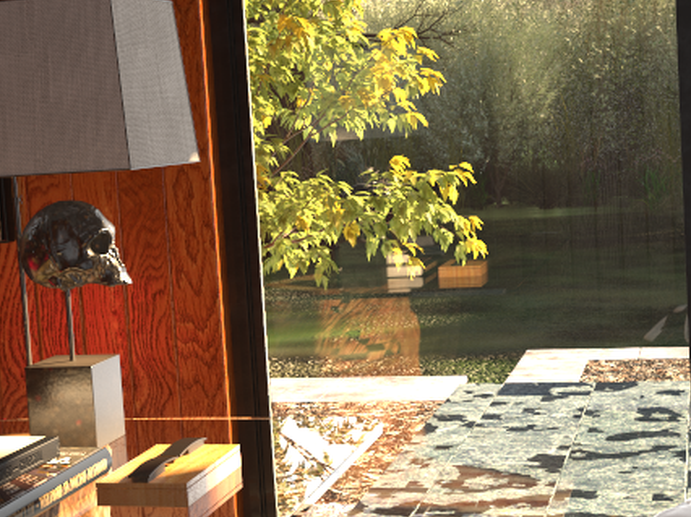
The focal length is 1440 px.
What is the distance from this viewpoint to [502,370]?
3321mm

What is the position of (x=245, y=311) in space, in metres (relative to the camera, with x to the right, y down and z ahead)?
(-0.24, 0.13, 3.43)

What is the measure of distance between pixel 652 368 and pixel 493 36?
824 mm

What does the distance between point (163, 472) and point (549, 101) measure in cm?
155

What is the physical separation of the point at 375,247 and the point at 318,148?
27 centimetres

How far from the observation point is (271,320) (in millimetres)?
3439

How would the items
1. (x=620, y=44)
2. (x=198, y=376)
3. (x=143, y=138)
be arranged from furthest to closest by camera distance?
(x=198, y=376)
(x=620, y=44)
(x=143, y=138)

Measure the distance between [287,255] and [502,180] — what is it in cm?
54

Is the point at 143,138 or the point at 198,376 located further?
the point at 198,376

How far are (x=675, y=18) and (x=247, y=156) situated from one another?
1.02 metres

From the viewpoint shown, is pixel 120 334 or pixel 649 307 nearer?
pixel 649 307

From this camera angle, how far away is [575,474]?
3.31 metres

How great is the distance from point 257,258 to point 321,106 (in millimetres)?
395

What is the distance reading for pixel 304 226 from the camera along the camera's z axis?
11.1 feet

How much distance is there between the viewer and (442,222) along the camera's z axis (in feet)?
10.9

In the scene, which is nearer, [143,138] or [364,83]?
[143,138]

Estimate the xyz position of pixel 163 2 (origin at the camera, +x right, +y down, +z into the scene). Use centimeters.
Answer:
(-31, -43, 240)

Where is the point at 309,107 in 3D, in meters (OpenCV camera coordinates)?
(-0.09, -0.35, 3.36)

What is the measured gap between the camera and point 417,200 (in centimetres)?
333

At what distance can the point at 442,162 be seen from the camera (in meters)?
3.30

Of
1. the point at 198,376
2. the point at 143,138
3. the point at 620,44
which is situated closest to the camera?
the point at 143,138

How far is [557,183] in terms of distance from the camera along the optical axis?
3246mm

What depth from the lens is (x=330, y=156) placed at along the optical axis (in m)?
3.36
